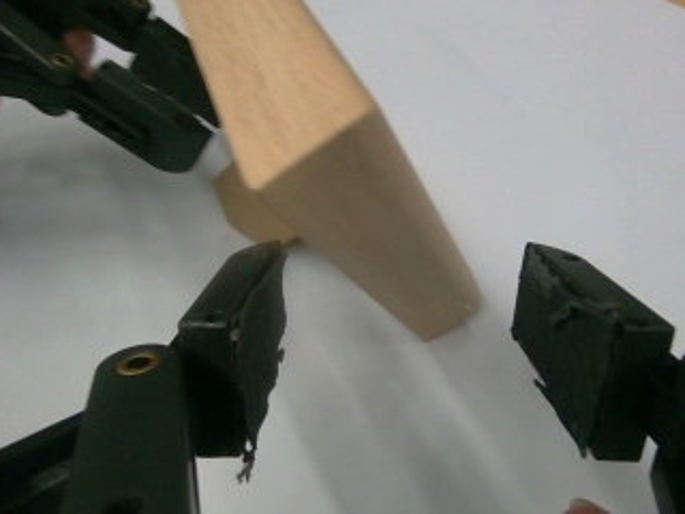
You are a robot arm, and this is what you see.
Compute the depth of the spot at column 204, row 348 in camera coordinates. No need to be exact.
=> Around 7 cm.
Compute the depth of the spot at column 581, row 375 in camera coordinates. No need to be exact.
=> Around 7 cm.
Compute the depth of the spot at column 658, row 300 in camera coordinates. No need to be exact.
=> Around 19 cm.
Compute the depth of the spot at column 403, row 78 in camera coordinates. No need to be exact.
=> Around 29 cm.
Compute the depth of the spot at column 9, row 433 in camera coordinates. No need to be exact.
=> Around 18 cm.
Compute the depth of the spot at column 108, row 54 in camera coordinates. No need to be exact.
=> Around 32 cm.
